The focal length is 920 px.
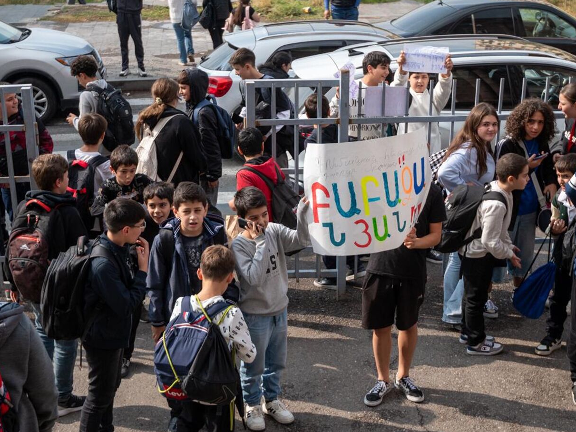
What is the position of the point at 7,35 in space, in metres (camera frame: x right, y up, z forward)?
(-4.36, 2.80, 14.13)

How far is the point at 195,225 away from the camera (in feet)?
17.4

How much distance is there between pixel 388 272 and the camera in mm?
5717

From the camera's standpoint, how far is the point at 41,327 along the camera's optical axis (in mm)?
5596

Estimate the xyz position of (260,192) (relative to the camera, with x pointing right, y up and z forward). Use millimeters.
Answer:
(-160, 133, 5291)

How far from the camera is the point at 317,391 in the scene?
6221 mm

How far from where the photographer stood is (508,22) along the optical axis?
14237 mm

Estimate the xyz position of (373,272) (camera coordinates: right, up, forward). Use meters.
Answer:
(0.53, -0.35, 5.76)

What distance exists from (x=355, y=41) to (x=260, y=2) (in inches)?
601

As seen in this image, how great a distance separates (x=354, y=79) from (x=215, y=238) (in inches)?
184

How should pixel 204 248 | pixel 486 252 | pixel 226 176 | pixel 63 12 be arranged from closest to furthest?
pixel 204 248 < pixel 486 252 < pixel 226 176 < pixel 63 12

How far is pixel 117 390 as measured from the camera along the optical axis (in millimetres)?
6161

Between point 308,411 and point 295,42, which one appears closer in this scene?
point 308,411

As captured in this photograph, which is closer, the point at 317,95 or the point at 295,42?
the point at 317,95

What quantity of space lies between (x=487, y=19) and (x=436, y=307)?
305 inches

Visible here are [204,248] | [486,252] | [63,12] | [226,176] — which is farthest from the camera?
[63,12]

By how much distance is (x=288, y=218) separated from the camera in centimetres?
652

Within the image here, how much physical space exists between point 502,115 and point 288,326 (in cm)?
259

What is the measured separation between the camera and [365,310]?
579cm

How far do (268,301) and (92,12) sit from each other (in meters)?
23.1

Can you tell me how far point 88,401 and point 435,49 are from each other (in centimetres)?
468

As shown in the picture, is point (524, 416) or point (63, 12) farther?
point (63, 12)

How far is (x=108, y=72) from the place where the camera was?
1743 centimetres
